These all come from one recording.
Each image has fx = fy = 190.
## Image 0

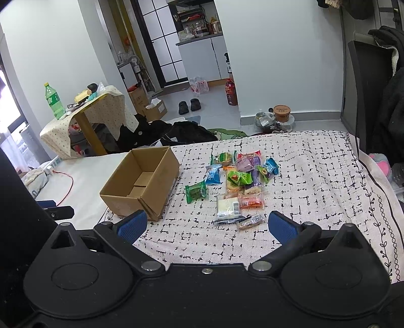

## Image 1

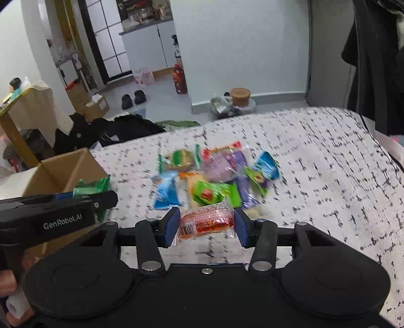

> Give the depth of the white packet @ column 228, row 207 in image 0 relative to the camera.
Around 41.5 cm
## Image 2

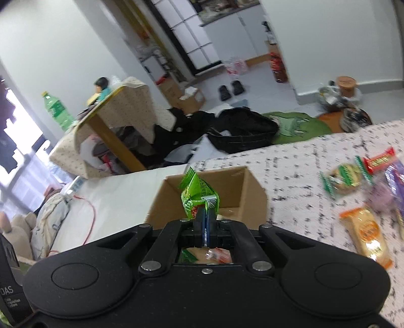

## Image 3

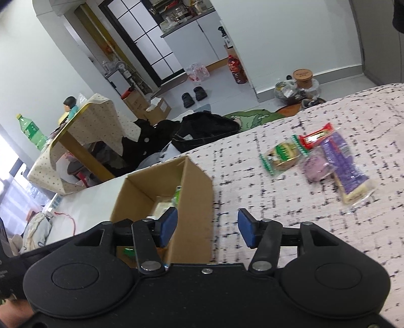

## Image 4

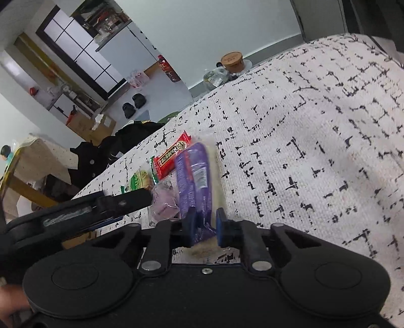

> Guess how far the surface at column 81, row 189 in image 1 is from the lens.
Around 17.1 cm
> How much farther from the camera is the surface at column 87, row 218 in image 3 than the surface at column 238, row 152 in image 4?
33.7 cm
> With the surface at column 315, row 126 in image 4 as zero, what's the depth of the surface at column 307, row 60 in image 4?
Around 5.8 cm
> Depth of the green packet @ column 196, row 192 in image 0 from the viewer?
Around 48.1 cm
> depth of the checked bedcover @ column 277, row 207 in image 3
Around 27.2 cm
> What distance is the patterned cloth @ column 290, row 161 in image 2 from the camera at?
Around 33.0 cm
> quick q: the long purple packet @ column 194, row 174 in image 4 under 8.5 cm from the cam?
No
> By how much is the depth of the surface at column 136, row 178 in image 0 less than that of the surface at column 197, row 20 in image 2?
159.7 cm
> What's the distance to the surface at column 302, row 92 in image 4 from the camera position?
Around 17.0 cm
